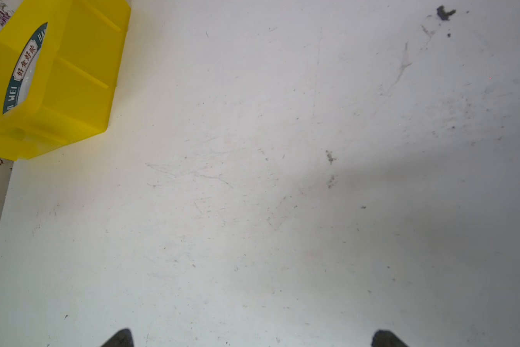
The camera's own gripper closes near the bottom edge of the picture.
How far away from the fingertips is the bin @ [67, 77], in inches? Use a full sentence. The bin @ [67, 77] is located 15.6 inches from the end effector's fingertips.
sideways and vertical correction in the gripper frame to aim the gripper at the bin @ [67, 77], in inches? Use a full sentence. In gripper coordinates, pointing the fingers straight at the bin @ [67, 77] calls for a shift of 9.3 inches left and 2.5 inches up.
